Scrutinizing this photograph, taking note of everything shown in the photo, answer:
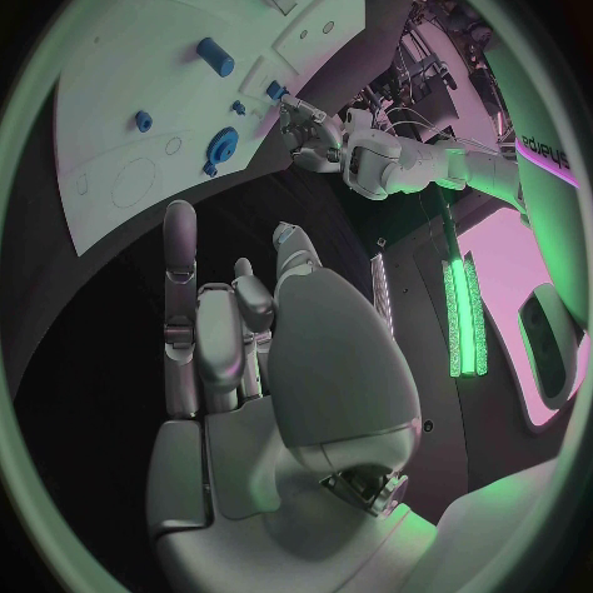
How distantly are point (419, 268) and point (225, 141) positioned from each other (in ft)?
9.153

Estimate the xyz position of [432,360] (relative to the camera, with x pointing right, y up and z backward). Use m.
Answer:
(1.511, -0.574, -1.477)

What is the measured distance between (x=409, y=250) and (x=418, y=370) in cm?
166.4

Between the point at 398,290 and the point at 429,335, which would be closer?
the point at 429,335

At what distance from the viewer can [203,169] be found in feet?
0.797

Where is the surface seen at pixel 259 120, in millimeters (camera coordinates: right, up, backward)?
(-70, 277, -258)

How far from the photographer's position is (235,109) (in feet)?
0.586

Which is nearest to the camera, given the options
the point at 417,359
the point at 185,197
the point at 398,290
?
the point at 185,197

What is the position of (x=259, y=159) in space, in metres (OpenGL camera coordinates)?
(-0.110, 0.335, -0.442)

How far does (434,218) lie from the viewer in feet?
7.836

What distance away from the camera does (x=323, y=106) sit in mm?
399

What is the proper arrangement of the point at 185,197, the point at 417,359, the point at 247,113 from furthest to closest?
1. the point at 417,359
2. the point at 185,197
3. the point at 247,113

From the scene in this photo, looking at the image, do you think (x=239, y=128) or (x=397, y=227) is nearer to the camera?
(x=239, y=128)

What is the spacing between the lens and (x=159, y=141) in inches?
4.83

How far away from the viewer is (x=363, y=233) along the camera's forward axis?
2874 millimetres

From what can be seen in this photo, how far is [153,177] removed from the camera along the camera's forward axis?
6.10 inches

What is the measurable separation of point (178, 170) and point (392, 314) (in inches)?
96.88

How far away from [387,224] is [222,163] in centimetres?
312.1

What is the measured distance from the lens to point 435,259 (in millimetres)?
2034

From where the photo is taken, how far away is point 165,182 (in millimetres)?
185

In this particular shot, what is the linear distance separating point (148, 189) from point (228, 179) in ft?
0.869

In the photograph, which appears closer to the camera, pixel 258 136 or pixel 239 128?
pixel 239 128

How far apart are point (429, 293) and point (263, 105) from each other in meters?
2.500
